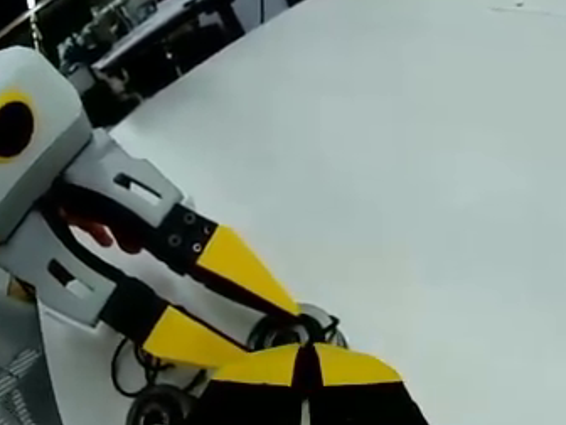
camera-to-spot at pixel (x=479, y=312) distance - 13.2 cm
range the spot at pixel (x=423, y=31) to the spot at pixel (x=211, y=228) - 34.5 cm
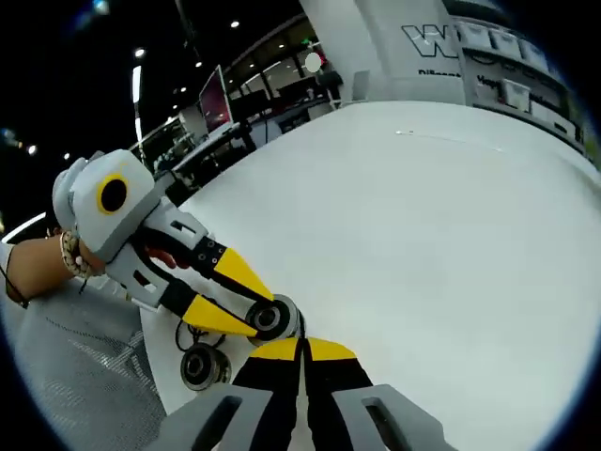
camera-to-spot at pixel (x=168, y=346) distance - 15.4 cm
range the spot at pixel (x=368, y=80) to the spot at pixel (x=426, y=300) - 219.9 cm
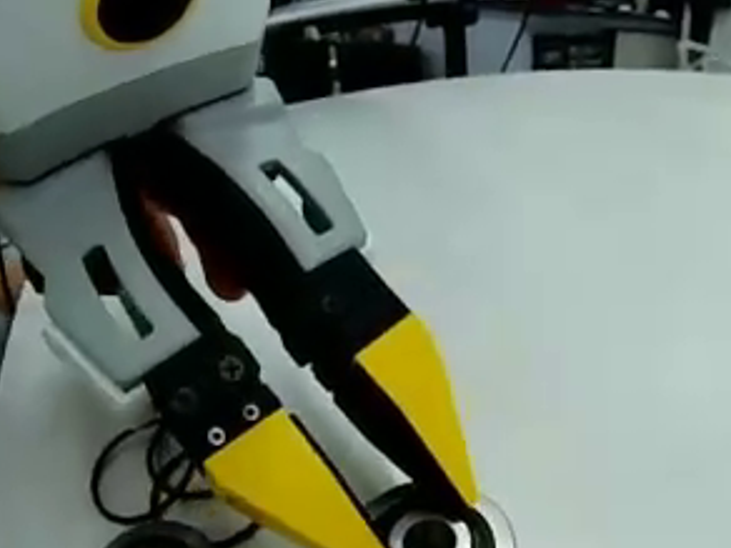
camera-to-spot at pixel (x=111, y=284) distance - 11.6 cm
range the spot at pixel (x=111, y=284) to the spot at pixel (x=669, y=364) - 19.5 cm
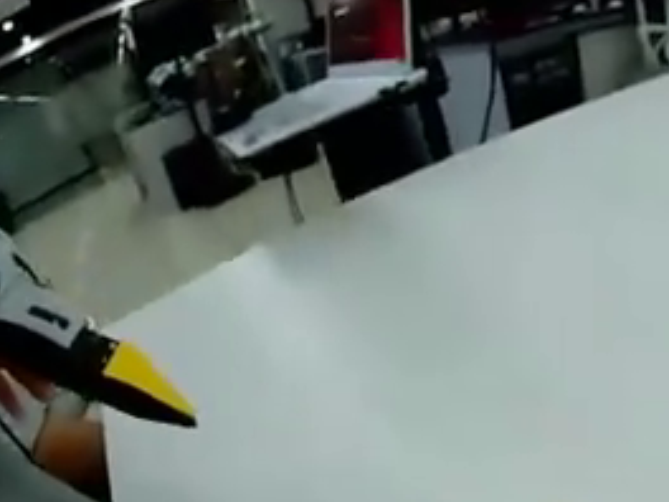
camera-to-spot at pixel (x=229, y=130) distance - 82.6 cm
range the spot at pixel (x=652, y=188) to the spot at pixel (x=459, y=102) - 156.6 cm
